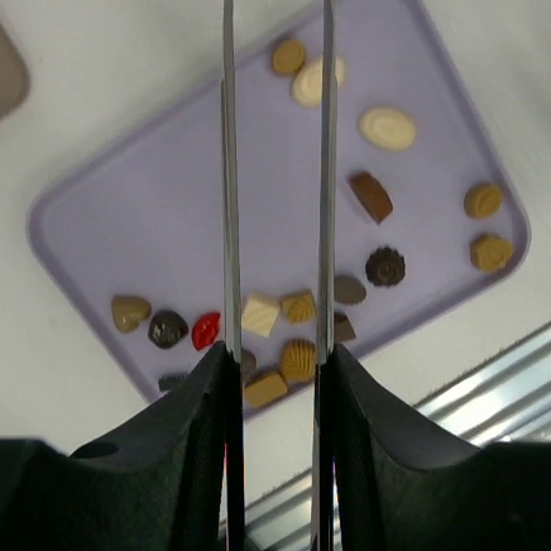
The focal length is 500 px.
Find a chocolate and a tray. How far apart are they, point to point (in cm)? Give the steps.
Chocolate: pixel (386, 262), depth ≈ 34.2 cm
Tray: pixel (130, 224), depth ≈ 35.1 cm
Offset in the image plane ≈ 18.1 cm
Depth offset = 35.1 − 34.2 = 0.9 cm
Straight-line distance = √(offset in the image plane² + depth offset²) = √(18.1² + 0.9²) = 18.1 cm
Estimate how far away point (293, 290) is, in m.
0.362
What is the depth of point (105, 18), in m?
0.317
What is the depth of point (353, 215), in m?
0.347
